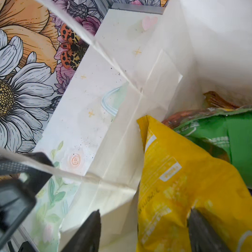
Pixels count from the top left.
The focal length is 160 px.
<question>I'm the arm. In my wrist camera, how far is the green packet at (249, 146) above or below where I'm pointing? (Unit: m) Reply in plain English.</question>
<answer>Go 0.025 metres up.</answer>
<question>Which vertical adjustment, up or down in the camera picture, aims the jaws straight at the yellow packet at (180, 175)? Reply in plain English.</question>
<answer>Needs to go up.</answer>
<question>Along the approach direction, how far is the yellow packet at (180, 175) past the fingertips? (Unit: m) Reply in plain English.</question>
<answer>About 0.014 metres, forward only.</answer>
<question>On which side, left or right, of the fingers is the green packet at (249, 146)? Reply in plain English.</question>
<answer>Looks like right.</answer>
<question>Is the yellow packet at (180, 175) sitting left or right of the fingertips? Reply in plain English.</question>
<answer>Right, as far as I can tell.</answer>
